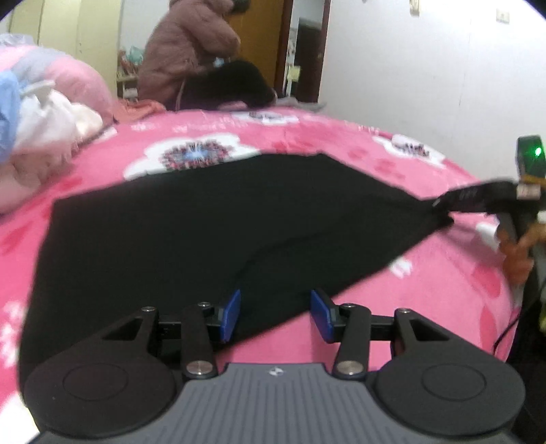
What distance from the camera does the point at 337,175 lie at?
36.5 cm

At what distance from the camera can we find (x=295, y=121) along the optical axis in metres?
0.763

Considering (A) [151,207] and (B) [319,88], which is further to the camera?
(B) [319,88]

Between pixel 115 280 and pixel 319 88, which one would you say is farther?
pixel 319 88

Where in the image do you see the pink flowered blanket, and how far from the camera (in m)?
(102,161), 0.394 m

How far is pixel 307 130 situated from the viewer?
656mm

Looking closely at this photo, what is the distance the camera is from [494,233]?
28.1 centimetres

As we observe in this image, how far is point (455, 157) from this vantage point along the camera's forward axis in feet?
3.636

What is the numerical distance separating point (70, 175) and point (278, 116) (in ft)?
2.186

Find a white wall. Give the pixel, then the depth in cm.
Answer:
(427, 68), 104.8 cm

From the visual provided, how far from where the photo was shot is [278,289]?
0.176 m

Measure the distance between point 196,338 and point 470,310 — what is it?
217mm

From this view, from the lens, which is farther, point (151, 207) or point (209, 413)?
point (151, 207)

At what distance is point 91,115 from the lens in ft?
1.537

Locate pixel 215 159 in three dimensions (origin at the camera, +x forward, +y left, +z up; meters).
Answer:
(0.409, 0.096, 0.128)

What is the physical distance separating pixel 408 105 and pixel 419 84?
0.524 ft

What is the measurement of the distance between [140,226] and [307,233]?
0.158 meters

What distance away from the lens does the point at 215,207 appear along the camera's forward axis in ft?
0.858

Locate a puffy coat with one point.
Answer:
(191, 51)

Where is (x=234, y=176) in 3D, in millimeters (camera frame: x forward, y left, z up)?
(329, 51, 79)

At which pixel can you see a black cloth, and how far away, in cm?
(205, 222), 23.7 cm
